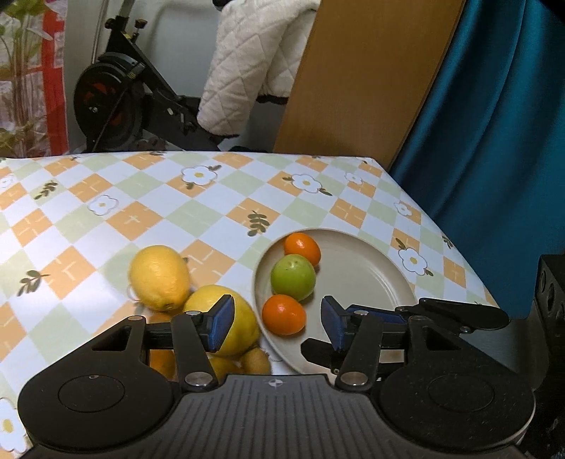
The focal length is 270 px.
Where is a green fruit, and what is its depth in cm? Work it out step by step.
Location: (293, 274)
Edges: (272, 269), (315, 283)
Apparent size = √((315 - 272)² + (283 - 269)²) = 45 px
True size ≈ 4.3 cm
Distance from the camera = focal length · true size / apparent size = 270 · 4.3 / 45 = 25.8 cm
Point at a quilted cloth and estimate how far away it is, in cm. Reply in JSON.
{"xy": [261, 37], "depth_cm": 56.1}
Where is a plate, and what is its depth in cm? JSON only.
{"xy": [356, 273], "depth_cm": 31.3}
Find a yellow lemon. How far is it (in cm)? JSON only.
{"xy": [158, 274], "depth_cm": 19.7}
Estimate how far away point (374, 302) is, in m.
0.289
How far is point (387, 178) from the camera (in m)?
0.557
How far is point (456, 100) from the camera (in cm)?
45.6
